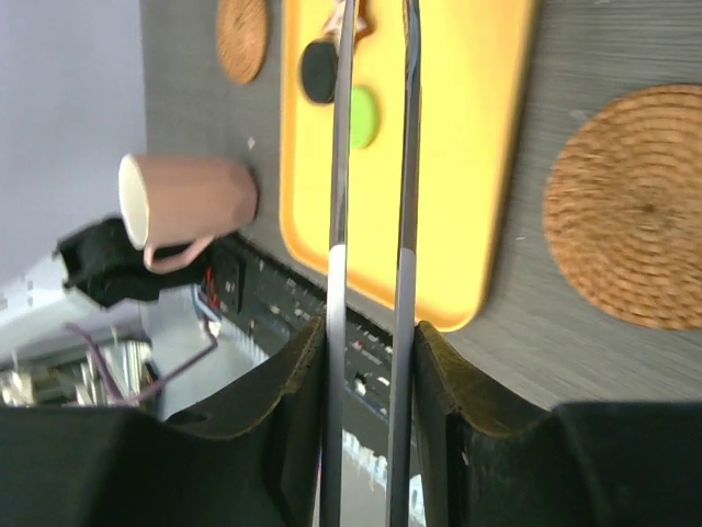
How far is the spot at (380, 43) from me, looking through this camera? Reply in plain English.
Somewhere near 31.7 cm.
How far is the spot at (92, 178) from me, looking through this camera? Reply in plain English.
Somewhere near 77.1 cm.
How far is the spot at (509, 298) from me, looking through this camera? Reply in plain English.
Somewhere near 27.3 cm.
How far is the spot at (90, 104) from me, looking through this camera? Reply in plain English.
Somewhere near 73.2 cm.
